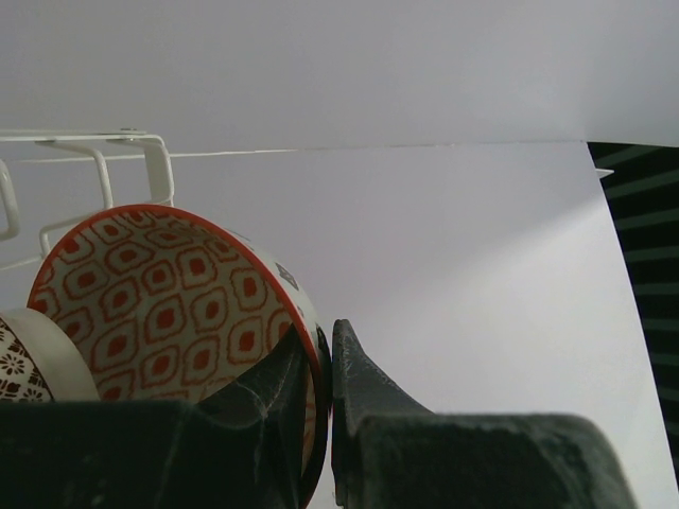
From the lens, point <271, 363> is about ten centimetres away.
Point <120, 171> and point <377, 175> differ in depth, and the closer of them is point <120, 171>.
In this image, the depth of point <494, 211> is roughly sixty-seven centimetres.
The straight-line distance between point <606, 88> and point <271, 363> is sixty-two centimetres.
